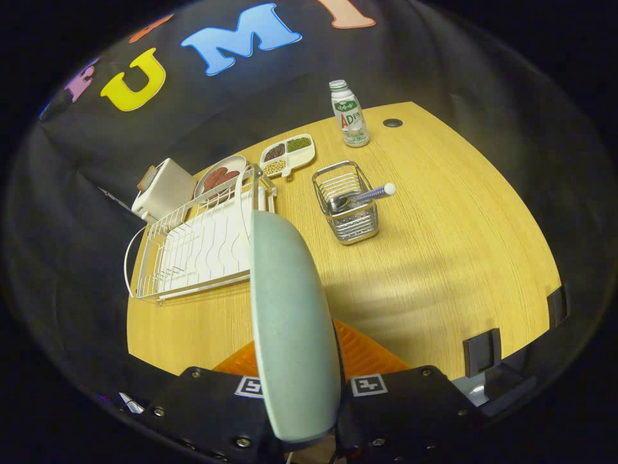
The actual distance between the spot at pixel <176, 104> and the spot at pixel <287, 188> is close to 60 cm.
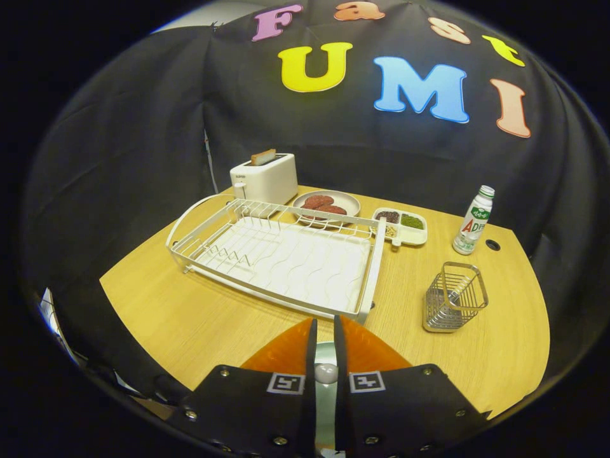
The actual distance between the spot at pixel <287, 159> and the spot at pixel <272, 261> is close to 36 cm.
